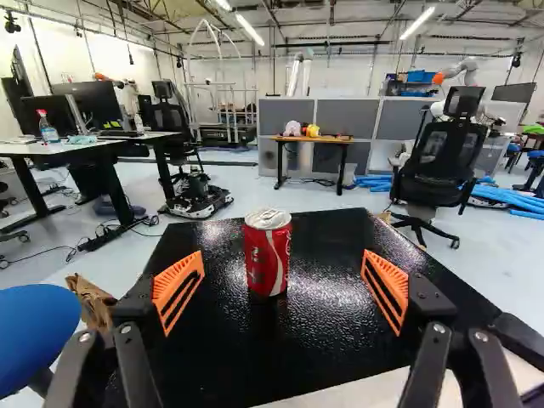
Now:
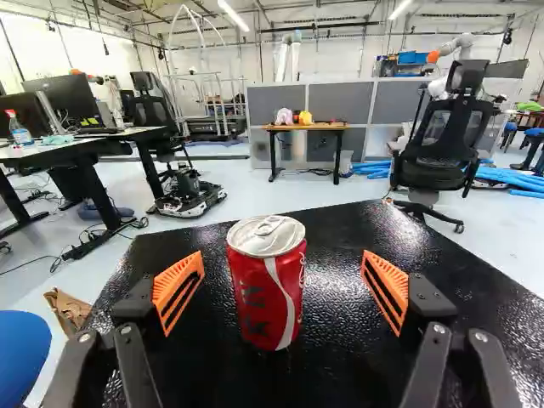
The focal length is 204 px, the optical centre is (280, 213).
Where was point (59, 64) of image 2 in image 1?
[83, 67]
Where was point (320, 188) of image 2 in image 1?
[323, 197]
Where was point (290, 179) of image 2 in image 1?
[295, 188]
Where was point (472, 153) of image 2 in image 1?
[468, 172]
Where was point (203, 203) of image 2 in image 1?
[211, 206]
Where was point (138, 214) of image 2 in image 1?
[149, 213]
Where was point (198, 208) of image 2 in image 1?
[206, 210]
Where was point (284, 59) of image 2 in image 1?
[295, 75]
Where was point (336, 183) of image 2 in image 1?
[339, 193]
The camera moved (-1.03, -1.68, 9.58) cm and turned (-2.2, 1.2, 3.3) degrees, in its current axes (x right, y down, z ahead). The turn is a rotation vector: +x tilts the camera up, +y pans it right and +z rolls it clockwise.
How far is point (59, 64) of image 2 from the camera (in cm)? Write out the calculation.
Same point in image 1: (83, 67)
Lens distortion: too large to triangulate
Estimated depth ≈ 506.5 cm
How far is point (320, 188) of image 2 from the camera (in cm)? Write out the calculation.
Same point in image 1: (323, 197)
Lens distortion: small
With the camera's turn undone = (323, 197) rotated by (2.2, -1.2, -3.3) degrees = (318, 187)
Shift in x = 318 - 320 = -2 px, too small to triangulate
Estimated depth ≈ 258.8 cm
